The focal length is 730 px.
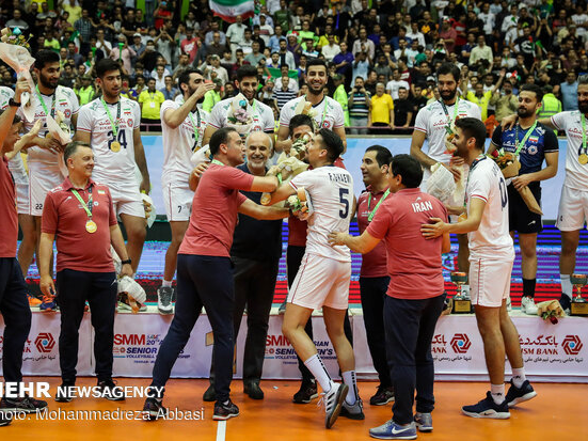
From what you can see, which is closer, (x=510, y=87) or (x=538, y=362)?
(x=538, y=362)

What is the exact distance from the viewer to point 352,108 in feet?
54.0

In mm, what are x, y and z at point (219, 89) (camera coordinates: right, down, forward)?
(-1578, -2773, 15470)

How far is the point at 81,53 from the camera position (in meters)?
18.6

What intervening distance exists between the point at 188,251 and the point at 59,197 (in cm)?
126

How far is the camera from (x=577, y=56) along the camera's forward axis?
1899 cm

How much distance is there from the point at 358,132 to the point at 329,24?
15.6 ft

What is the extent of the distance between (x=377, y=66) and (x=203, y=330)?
1179cm

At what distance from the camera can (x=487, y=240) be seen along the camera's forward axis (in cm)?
610

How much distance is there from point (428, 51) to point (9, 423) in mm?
14817

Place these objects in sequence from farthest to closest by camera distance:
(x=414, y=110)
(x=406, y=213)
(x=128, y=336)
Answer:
(x=414, y=110)
(x=128, y=336)
(x=406, y=213)

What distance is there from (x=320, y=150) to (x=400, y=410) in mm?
2167

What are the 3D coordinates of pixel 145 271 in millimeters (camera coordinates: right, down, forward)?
(-2293, 792, 11322)

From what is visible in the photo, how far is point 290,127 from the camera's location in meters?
6.82

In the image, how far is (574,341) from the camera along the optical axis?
7369 millimetres

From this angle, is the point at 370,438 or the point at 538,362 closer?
the point at 370,438

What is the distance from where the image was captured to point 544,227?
13536mm

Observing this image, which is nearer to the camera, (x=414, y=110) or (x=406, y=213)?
(x=406, y=213)

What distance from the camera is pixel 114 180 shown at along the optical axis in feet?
25.2

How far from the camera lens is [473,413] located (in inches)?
246

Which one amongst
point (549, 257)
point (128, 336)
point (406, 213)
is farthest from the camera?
point (549, 257)

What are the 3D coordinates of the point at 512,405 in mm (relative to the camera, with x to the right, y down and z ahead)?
(1939, 1636, 6487)

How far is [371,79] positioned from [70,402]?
12.4m
